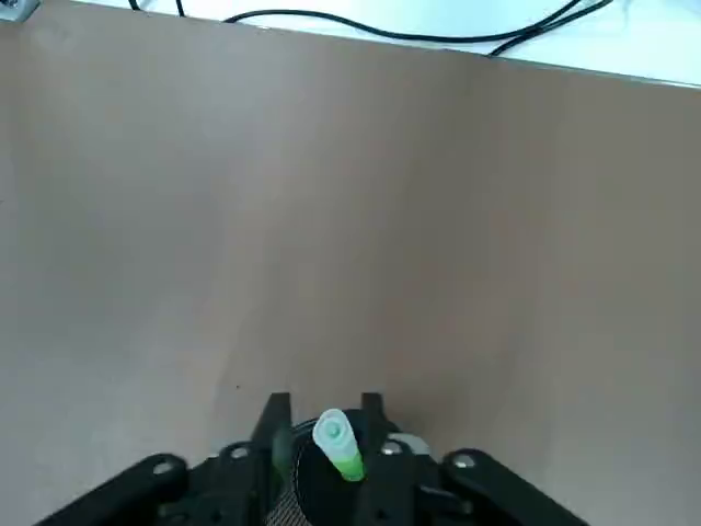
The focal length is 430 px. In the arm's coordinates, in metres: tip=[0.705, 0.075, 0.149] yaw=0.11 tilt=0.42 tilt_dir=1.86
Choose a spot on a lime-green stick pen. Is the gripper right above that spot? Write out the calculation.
Lime-green stick pen: at (338, 443)
Spot straight below the gripper: (328, 413)
Offset right in the image ≈ 0.004 m
Offset up in the image ≈ -0.010 m
Image right, in the arm's axes = (cos(yaw), sin(yaw)) = (cos(0.11), sin(0.11)) = (0.994, 0.110)
Image up, in the arm's axes = (-sin(yaw), cos(yaw)) = (-0.110, 0.994)
Move = offset right * image right + offset up * image up = 0.004 * (0.994, 0.110) + (-0.010) * (-0.110, 0.994) = (0.005, -0.010) m
Goal = tip + move = (0.705, 0.075) + (0.005, -0.010) = (0.710, 0.065) m
Length of the move = sqrt(0.005^2 + (-0.010)^2) = 0.011 m
Lined up (within 0.02 m)? 0.011 < 0.02, so yes
